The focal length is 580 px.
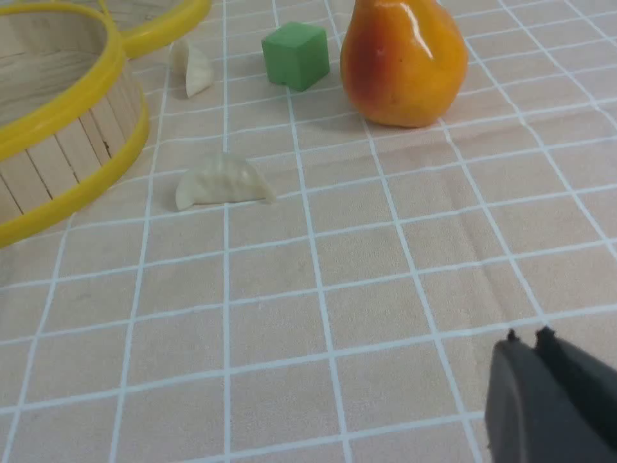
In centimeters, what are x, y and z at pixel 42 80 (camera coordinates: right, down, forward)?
(-20.0, -11.4, 43.9)

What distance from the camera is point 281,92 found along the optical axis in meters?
0.446

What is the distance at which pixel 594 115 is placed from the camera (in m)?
0.372

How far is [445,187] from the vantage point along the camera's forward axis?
0.341 meters

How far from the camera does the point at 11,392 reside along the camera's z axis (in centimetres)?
27.4

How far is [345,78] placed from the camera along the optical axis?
0.378m

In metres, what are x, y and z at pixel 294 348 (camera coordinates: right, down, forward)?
(-0.006, 0.055, 0.271)

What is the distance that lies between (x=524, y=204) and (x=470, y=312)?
8.3cm

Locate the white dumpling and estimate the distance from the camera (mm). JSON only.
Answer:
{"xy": [222, 181], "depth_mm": 362}

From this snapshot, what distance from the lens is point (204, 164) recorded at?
37.2cm

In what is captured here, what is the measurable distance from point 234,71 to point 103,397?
0.988ft

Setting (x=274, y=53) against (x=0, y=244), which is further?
(x=274, y=53)

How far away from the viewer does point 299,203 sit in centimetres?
34.7

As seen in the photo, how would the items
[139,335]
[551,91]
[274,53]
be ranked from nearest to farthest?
1. [139,335]
2. [551,91]
3. [274,53]

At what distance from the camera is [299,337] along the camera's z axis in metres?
0.275

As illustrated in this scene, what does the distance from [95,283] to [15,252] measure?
6.6 centimetres

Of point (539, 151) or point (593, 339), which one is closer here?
point (593, 339)
